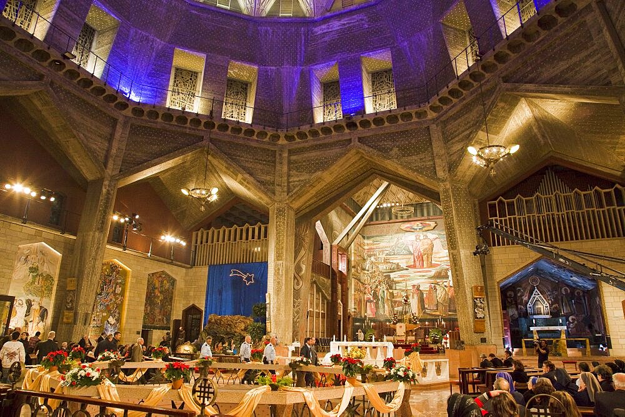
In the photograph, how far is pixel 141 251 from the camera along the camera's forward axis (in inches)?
640

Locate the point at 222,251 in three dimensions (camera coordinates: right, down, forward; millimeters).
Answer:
(-3839, 1820, 18578)

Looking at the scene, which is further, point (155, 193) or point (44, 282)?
point (155, 193)

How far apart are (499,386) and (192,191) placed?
1034 centimetres

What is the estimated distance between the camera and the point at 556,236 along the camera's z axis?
47.2ft

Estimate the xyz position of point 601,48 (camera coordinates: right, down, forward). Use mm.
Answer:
(6112, -3390, 9242)

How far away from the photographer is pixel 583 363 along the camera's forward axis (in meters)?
5.62

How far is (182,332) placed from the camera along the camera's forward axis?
55.5 feet

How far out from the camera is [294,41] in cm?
1628

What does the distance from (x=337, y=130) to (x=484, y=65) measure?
5.20 metres

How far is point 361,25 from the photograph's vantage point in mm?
15469

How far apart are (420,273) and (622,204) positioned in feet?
36.8

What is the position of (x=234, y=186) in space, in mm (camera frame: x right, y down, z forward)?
(-3039, -860, 16938)

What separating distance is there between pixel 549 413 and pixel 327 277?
56.6 feet

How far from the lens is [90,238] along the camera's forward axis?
13.1 meters

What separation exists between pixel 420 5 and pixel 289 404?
43.7 feet

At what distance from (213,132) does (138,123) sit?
246cm

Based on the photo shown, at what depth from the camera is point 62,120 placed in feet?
40.9

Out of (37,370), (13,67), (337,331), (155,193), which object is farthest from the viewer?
(337,331)

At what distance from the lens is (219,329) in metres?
15.9

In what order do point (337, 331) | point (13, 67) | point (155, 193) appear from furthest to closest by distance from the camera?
1. point (337, 331)
2. point (155, 193)
3. point (13, 67)

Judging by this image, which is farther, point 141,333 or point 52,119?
point 141,333

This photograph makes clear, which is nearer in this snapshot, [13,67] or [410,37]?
[13,67]
